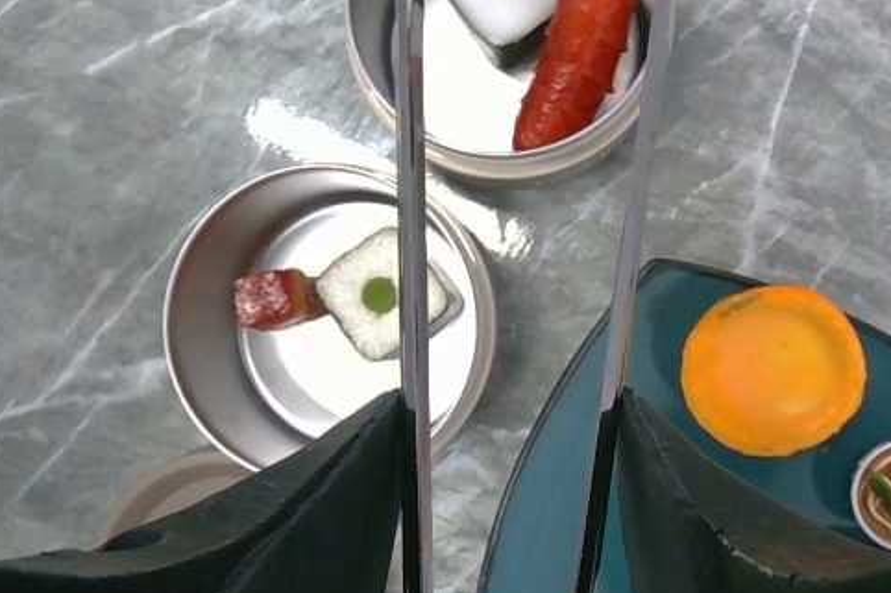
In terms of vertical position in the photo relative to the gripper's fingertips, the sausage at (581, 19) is further up.
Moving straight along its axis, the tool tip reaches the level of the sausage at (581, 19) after 6.2 inches.
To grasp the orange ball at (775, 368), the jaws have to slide right.
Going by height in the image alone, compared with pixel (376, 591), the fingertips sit higher.
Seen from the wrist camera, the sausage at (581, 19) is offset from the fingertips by 0.8 inches right.
